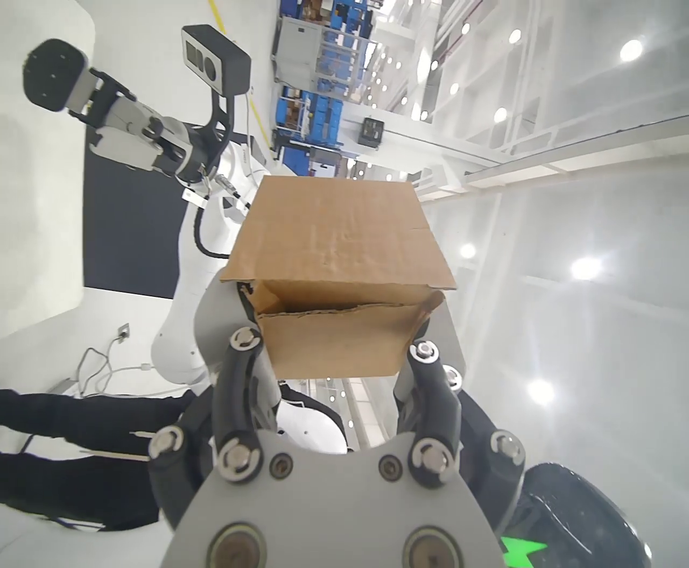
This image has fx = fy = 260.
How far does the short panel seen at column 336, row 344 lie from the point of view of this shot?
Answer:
11.6 centimetres from the camera.
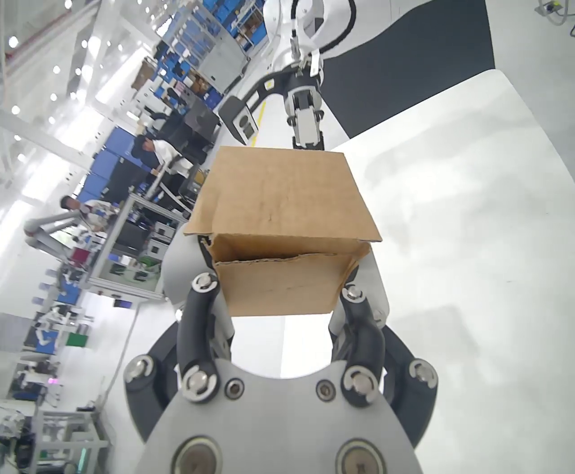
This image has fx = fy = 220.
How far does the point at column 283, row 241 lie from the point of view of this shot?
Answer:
9.0 centimetres from the camera.
